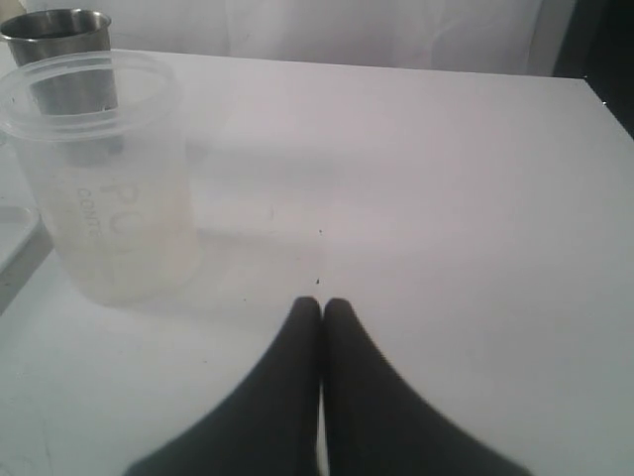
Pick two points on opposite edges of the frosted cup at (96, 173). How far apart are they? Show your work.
Physical size: about 16.2 cm
Edges: (82, 53), (113, 303)
Size in pixels = sqrt((113 - 82)^2 + (303 - 53)^2) = 252 px
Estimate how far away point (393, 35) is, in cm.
71.8
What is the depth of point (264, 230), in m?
0.39
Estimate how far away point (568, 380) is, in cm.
28.7
